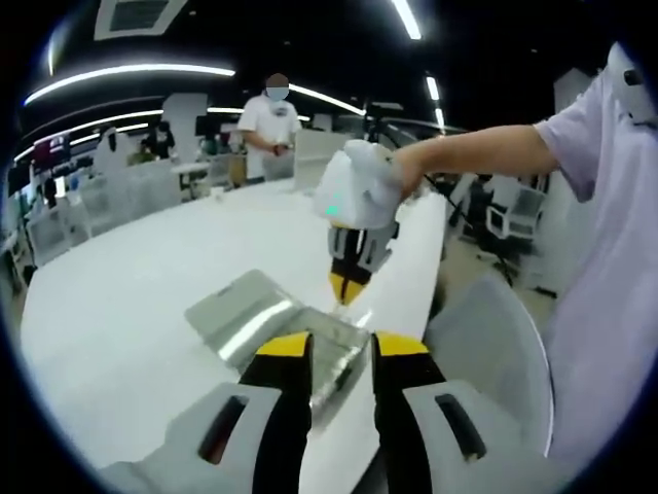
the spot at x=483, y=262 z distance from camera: 217.9 centimetres
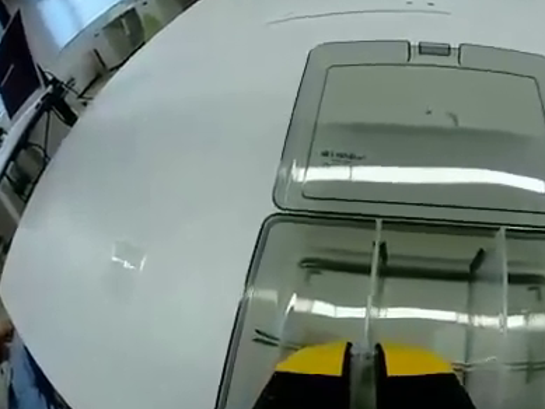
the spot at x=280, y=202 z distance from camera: 15.2 centimetres
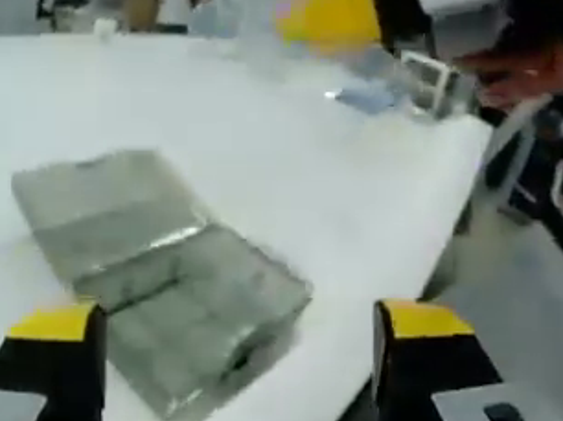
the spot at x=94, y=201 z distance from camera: 32.5 centimetres
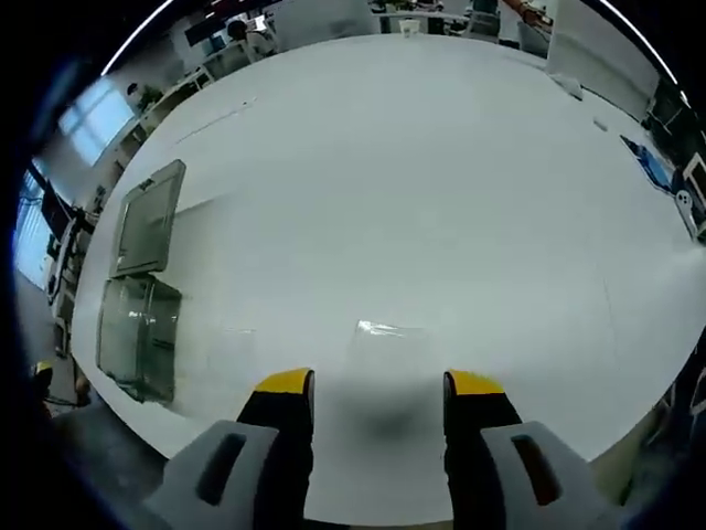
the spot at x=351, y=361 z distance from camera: 14.2 centimetres
